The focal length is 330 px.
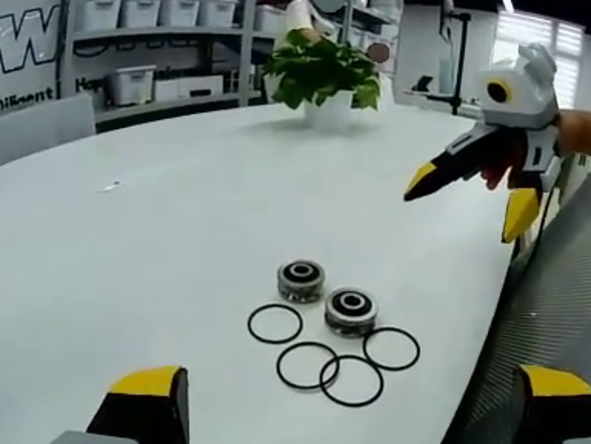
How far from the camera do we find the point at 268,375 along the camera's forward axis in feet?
0.68

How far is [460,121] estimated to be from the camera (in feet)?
5.09

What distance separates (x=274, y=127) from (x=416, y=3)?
18.333ft

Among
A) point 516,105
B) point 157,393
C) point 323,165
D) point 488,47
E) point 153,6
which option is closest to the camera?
point 157,393

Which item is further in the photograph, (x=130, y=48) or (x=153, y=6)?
(x=130, y=48)

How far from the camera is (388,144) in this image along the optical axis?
32.91 inches

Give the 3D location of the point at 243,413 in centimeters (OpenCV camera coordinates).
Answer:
(-3.8, 12.0, 18.0)

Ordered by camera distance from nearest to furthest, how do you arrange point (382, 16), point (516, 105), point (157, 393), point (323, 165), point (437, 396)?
1. point (157, 393)
2. point (437, 396)
3. point (516, 105)
4. point (323, 165)
5. point (382, 16)

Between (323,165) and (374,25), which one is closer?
(323,165)

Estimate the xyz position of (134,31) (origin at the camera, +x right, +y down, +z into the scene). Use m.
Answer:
(-1.117, -1.196, 1.669)

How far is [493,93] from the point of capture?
25.0 cm

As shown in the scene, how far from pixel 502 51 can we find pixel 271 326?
609.9cm

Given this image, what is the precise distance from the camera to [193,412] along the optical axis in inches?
7.02

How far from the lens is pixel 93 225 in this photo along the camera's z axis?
15.46 inches

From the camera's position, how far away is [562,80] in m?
3.67

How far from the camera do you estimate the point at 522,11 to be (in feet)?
12.11

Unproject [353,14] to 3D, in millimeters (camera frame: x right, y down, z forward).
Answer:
(609, -2666, 3540)

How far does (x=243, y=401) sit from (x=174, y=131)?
0.89m

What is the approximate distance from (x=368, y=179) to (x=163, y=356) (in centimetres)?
45.8

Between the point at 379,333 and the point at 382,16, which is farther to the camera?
the point at 382,16

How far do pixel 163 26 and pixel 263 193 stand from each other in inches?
79.31

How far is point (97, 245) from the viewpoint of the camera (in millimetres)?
347

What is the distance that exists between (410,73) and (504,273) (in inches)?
231.81
